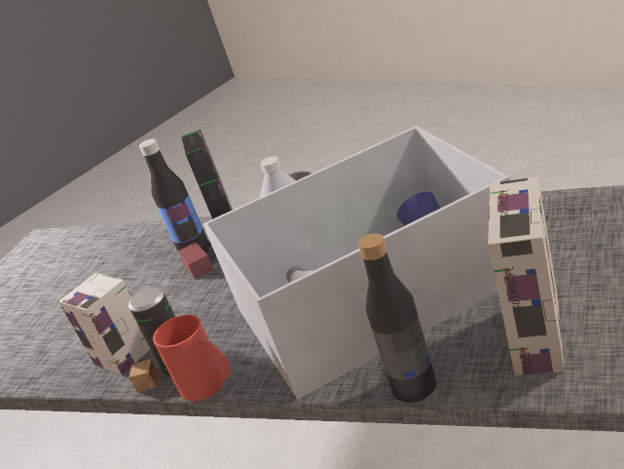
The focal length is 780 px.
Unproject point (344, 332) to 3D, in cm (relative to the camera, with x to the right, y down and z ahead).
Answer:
(4.3, 13.0, 104.9)

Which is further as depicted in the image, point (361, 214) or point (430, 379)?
point (361, 214)

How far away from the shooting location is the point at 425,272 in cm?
106.3

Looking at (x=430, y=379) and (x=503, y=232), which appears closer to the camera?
(x=503, y=232)

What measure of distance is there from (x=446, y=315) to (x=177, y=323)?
1.259 feet

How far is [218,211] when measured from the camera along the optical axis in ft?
4.770

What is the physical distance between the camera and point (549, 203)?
50.47 inches

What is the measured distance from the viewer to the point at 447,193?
126.5 cm

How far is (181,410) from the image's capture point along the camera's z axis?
1141 mm

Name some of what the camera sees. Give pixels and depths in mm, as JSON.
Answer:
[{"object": "block", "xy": [196, 260], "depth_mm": 1394}, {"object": "box", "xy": [205, 174], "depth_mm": 1416}, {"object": "bottle", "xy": [395, 326], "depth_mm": 930}, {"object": "mug", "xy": [191, 357], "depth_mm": 1086}]

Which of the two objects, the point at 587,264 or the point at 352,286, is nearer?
the point at 352,286

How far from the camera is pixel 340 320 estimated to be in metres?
1.039

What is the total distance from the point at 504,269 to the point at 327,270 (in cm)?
22.9

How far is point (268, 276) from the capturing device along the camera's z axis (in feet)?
4.172

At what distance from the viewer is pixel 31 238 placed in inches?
69.17

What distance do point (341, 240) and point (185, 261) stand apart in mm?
295

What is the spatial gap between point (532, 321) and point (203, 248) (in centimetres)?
72.0

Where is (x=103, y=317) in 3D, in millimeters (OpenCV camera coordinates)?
(-310, 123, 1188)
